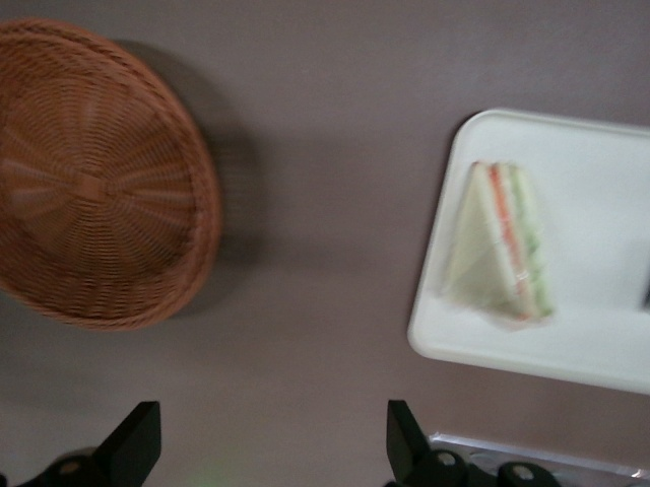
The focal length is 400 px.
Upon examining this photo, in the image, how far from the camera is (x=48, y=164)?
1.333 ft

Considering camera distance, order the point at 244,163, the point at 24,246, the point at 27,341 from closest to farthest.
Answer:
the point at 244,163
the point at 24,246
the point at 27,341

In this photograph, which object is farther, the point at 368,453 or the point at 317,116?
the point at 368,453

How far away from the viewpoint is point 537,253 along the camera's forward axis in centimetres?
39.4

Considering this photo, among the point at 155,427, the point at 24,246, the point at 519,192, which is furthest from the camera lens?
the point at 24,246

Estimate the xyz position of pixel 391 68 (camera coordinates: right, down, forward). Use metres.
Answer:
(0.057, -0.162, 0.352)

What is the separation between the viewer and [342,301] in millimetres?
434

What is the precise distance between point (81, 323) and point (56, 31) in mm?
275

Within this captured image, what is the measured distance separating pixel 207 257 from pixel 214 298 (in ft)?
0.269

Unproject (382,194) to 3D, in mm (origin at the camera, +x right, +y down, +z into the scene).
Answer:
(54, -54, 390)

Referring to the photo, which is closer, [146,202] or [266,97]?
[266,97]

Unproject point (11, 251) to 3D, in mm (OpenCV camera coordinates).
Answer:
(-341, 3, 422)

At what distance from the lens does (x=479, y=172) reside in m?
0.369

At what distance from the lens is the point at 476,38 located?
1.107 ft

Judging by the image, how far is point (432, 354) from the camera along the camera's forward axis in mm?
439

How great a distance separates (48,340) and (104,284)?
14.4 cm

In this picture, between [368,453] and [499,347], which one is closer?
[499,347]

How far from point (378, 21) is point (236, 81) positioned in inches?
5.48

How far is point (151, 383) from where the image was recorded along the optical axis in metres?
0.498

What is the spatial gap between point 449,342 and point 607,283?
0.169 metres

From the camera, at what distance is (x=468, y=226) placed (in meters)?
0.380

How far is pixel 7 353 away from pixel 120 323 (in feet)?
0.755

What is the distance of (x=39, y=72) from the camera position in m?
0.363
